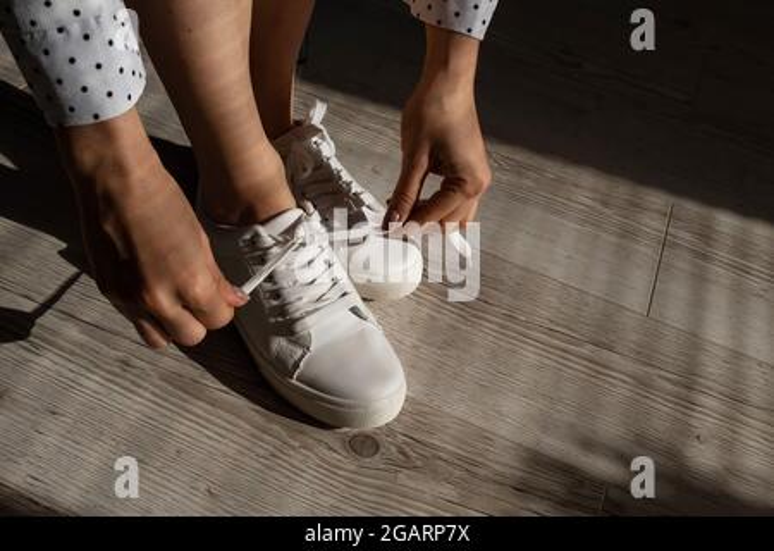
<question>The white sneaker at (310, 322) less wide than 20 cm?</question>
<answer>yes</answer>
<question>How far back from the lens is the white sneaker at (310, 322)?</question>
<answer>around 93.7 cm</answer>
